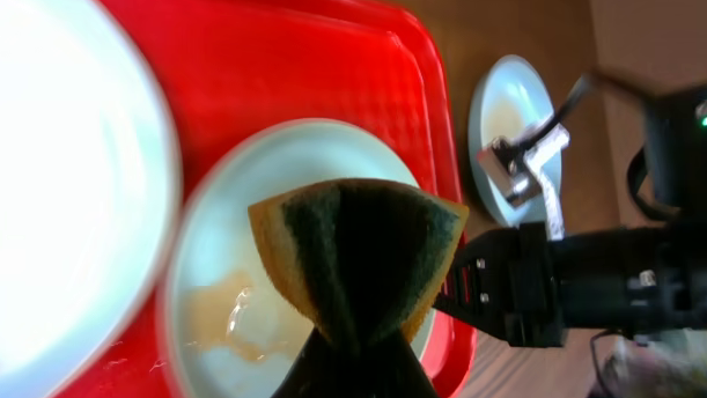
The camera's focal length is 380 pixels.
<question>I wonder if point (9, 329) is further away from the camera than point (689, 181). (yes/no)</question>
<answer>No</answer>
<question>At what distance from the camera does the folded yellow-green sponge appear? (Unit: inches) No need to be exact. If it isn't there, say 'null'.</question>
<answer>The folded yellow-green sponge is at a depth of 3 in.</answer>
